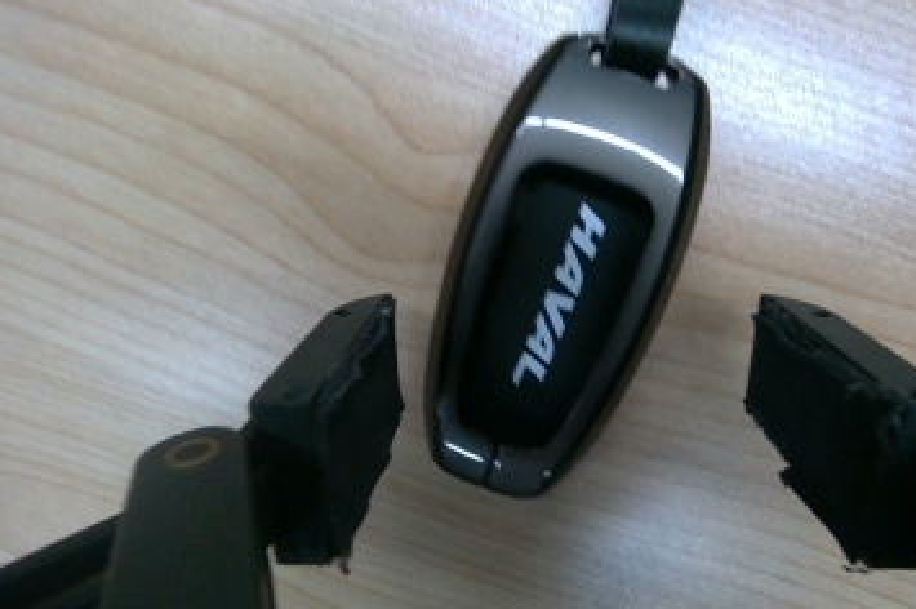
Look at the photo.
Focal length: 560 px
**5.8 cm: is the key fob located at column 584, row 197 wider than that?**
no

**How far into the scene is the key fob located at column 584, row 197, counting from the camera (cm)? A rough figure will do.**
approx. 11 cm

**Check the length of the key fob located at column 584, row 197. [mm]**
approx. 83 mm

